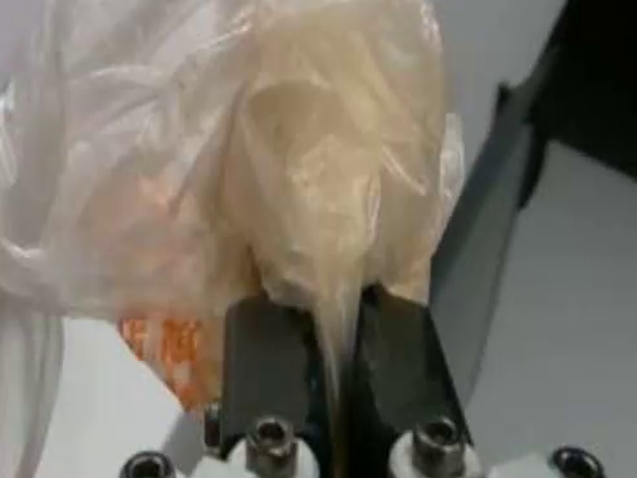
**So how far away from us is the surface at (336,312) in this picture? In centimeters, please.**
Its depth is about 11.8 cm.

**Is the separation between the surface at (151,436) and the camera under 200 cm?**
yes

**Straight-line distance, the surface at (148,407) to the surface at (336,312)? In centimeters, please.**
Straight line: 74.6 cm.

**Give an estimate of the distance between the surface at (151,436) and the surface at (3,58). In centimeters, please.**
Somewhere around 60.5 cm.

**Depth-wise, which is further back, the surface at (9,1) or the surface at (98,423)?**
The surface at (9,1) is farther.

**is the surface at (77,416) nearer to camera compared to the surface at (3,58)**
yes

